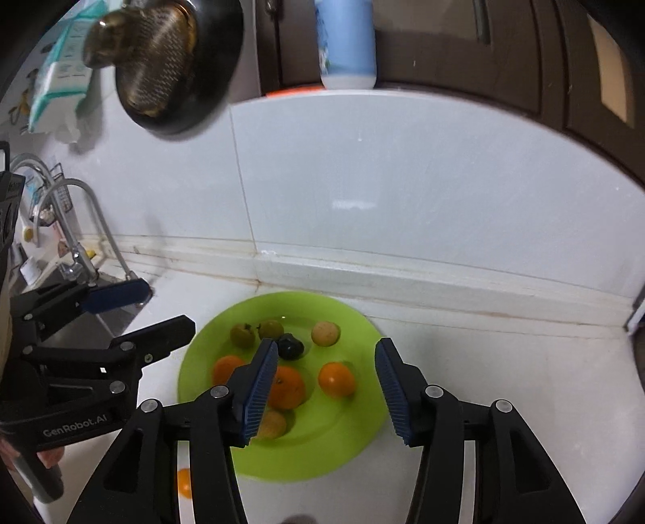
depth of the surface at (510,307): 263 millimeters
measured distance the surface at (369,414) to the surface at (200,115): 351 millimeters
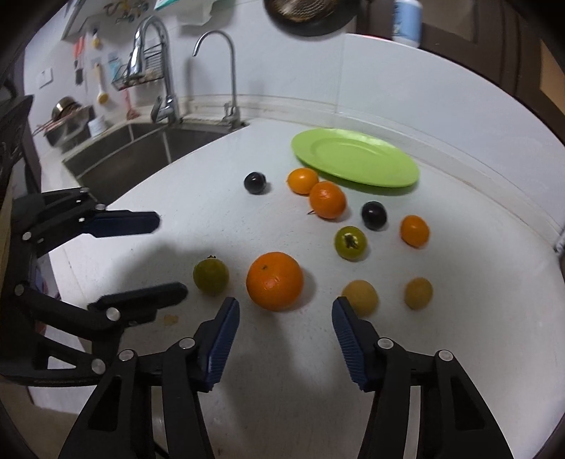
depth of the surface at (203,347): 72 millimeters
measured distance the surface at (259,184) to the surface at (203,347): 201 millimeters
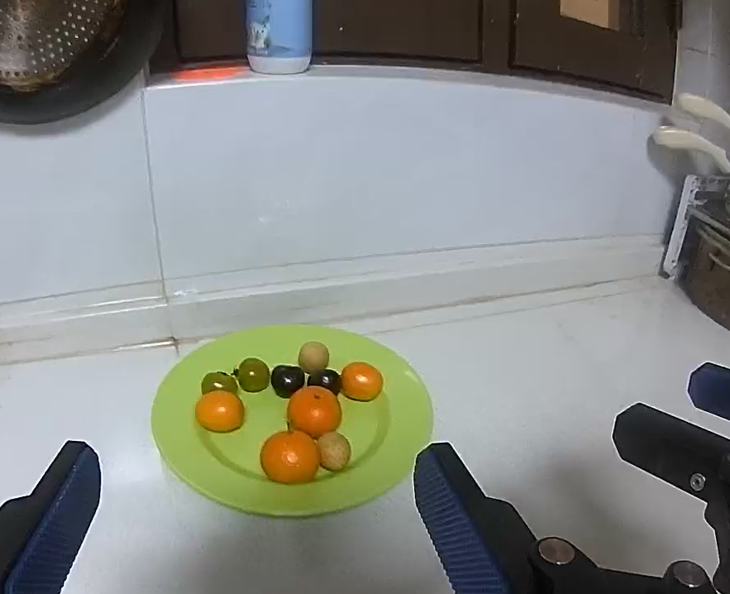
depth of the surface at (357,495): 313 millimeters
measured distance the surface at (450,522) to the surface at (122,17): 372 millimeters
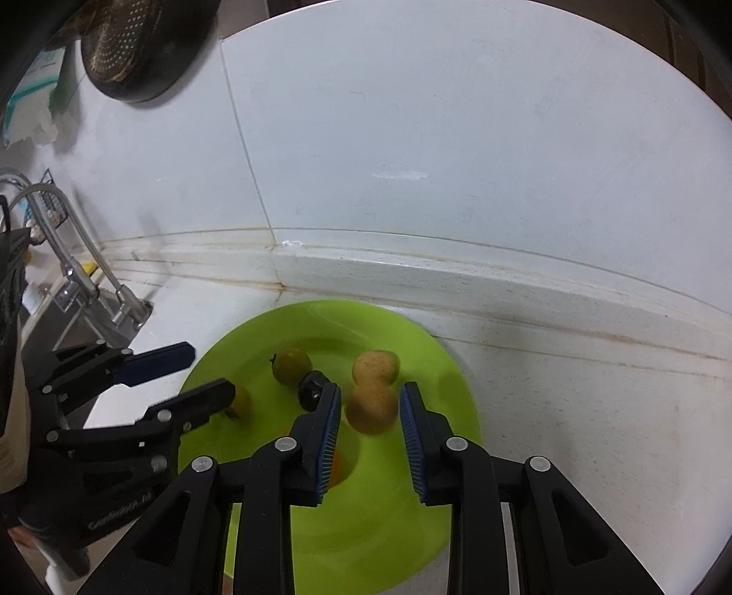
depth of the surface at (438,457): 69 millimeters
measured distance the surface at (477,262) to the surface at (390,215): 75 millimeters
